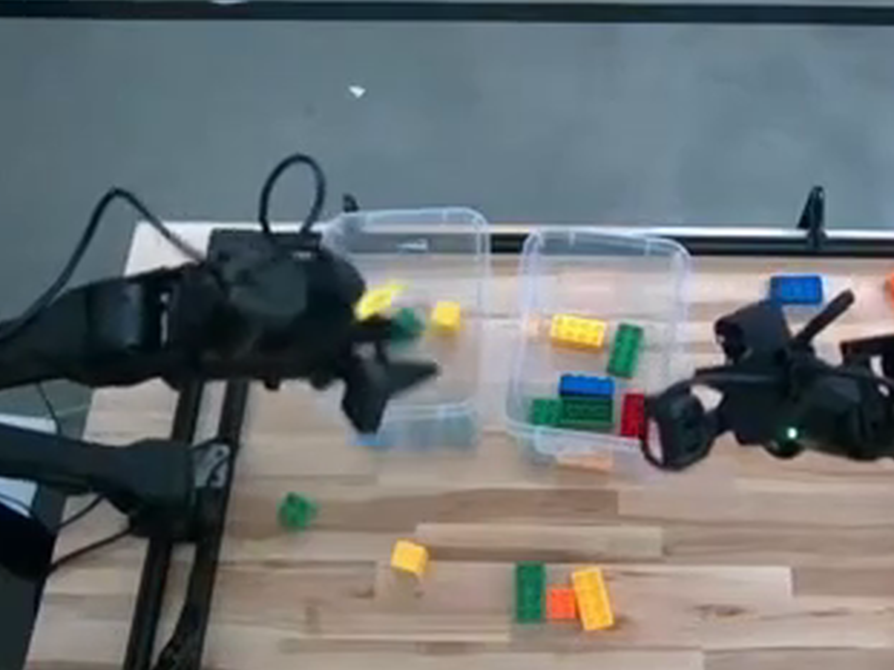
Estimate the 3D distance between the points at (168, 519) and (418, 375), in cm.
33.4
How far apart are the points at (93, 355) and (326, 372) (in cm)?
17.5
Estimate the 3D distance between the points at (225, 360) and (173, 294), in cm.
6.2
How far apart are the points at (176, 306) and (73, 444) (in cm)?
28.5
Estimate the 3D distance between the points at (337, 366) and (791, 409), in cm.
37.2
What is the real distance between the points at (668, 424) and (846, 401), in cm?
13.4
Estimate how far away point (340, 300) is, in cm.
72.5
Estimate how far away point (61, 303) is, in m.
0.664
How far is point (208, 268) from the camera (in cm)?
62.9
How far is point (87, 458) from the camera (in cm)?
86.2
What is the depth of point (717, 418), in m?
0.724
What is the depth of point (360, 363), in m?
0.721
